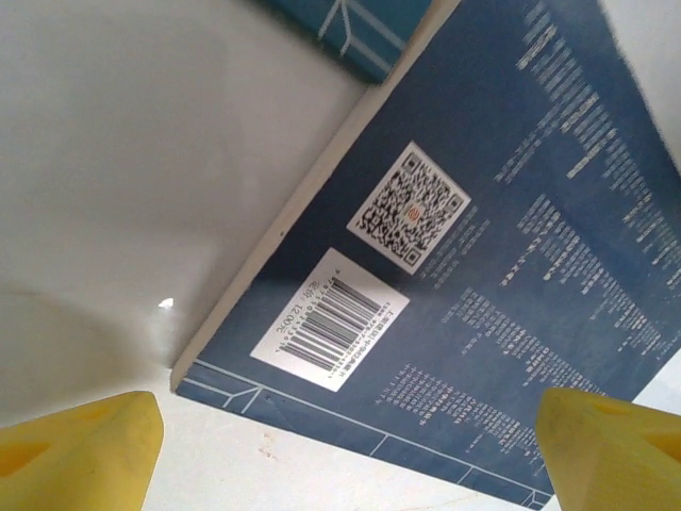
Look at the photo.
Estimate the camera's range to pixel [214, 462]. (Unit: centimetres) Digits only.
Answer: 11.7
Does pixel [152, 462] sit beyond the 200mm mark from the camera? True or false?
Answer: False
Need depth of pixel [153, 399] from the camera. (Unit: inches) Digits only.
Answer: 3.6
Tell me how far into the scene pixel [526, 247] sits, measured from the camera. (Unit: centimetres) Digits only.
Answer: 12.1
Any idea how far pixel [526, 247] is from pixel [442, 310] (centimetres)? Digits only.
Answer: 3.1
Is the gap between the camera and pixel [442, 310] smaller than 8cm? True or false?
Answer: False
